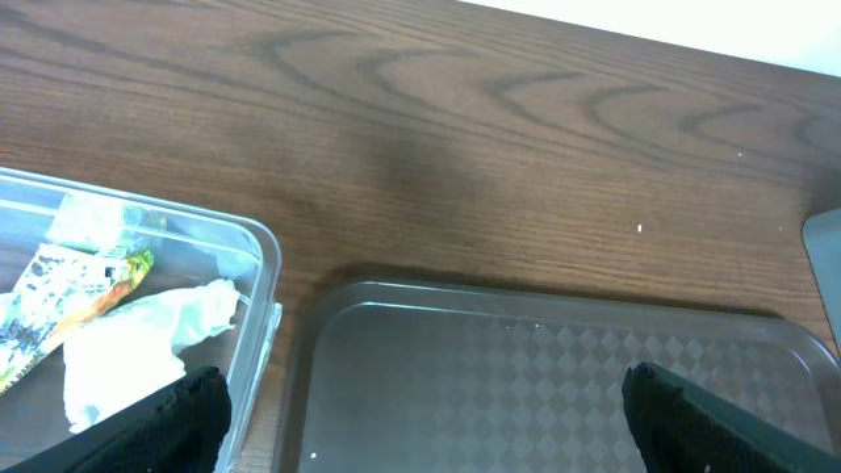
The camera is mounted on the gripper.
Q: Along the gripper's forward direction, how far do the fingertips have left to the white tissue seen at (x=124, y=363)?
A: 10.3 cm
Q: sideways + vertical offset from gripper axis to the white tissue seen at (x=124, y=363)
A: left by 16.1 cm; down by 8.9 cm
